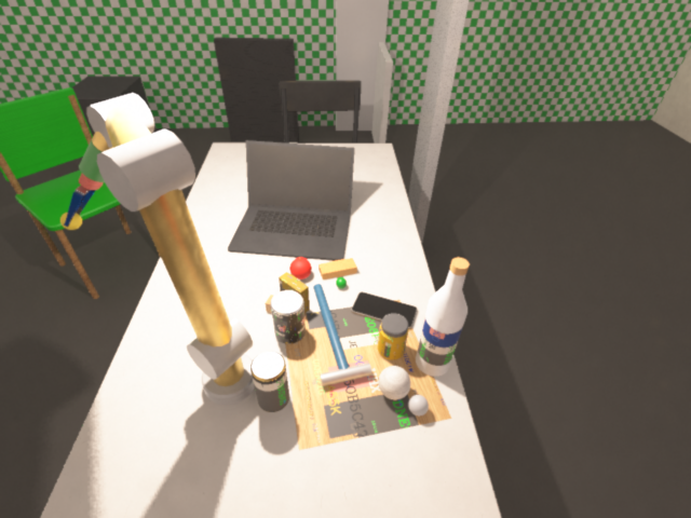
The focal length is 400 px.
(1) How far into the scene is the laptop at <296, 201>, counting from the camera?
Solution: 1.324 metres
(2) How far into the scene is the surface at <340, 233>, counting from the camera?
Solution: 1.243 metres
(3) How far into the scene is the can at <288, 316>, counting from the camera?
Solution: 0.872 metres
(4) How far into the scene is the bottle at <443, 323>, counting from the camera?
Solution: 0.769 metres
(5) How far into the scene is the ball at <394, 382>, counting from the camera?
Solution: 0.801 metres
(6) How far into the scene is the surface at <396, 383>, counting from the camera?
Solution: 0.800 metres
